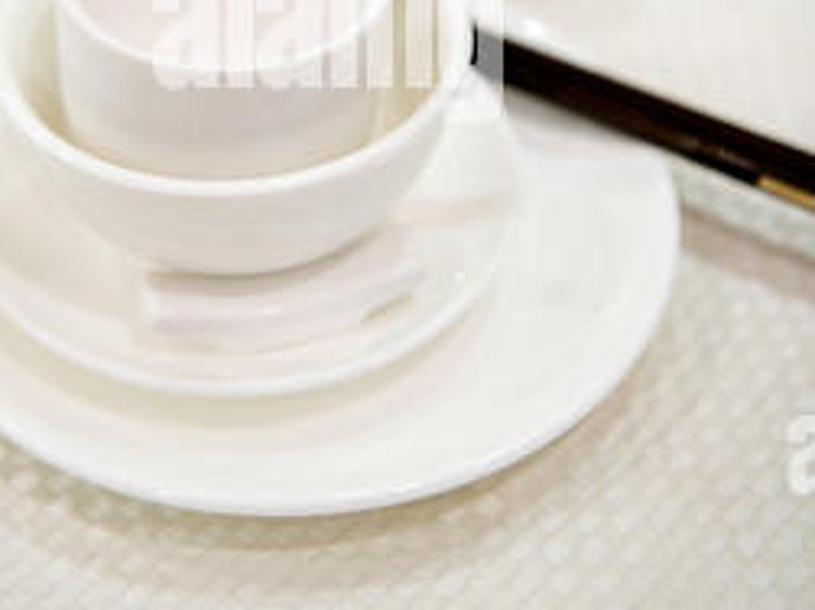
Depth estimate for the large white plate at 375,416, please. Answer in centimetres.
45.1
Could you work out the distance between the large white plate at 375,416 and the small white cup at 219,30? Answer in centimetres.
11.4
